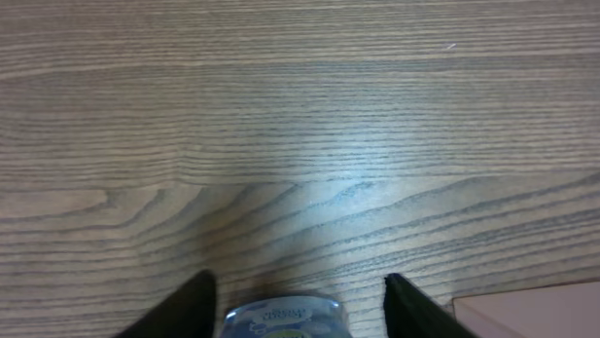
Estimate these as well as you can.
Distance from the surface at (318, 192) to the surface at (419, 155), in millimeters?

80 mm

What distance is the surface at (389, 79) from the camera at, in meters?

0.238 m

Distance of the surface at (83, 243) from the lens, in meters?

0.216 m

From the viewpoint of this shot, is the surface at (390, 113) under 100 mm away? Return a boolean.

False

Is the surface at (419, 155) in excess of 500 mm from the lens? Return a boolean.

False

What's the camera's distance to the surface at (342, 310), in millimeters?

215 mm

